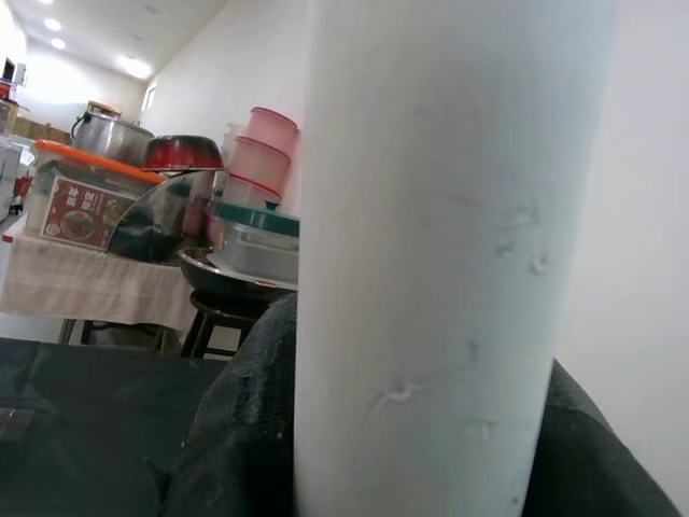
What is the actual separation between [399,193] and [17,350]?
2.633 ft

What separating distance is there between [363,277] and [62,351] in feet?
2.638

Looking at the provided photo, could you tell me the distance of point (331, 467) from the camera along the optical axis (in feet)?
0.213

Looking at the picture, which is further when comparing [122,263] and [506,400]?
[122,263]

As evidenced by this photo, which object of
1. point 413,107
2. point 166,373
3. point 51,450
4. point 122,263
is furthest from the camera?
point 122,263

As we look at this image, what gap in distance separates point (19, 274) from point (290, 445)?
1511mm

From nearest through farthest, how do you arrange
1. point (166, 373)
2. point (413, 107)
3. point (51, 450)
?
point (413, 107) < point (51, 450) < point (166, 373)

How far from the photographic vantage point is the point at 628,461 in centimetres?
6.6

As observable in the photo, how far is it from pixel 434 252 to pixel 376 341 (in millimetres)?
17

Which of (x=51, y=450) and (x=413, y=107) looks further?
(x=51, y=450)

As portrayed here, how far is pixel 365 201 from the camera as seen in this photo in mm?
67

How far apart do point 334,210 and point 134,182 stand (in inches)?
58.52

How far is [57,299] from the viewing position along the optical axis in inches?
51.40

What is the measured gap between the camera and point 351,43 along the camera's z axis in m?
0.063

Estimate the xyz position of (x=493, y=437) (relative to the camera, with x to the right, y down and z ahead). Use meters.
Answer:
(0.023, 0.028, 0.070)

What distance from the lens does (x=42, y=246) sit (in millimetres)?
1261

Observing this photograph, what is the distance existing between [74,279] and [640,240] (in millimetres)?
1441

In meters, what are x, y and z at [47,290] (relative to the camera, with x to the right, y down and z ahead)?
(-0.892, 0.088, 1.289)

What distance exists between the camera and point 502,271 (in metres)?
0.066

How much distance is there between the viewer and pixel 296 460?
0.065m

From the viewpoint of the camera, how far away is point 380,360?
0.226 ft

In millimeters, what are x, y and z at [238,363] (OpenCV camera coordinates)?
(-18, 17, 72)

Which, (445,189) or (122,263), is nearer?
(445,189)
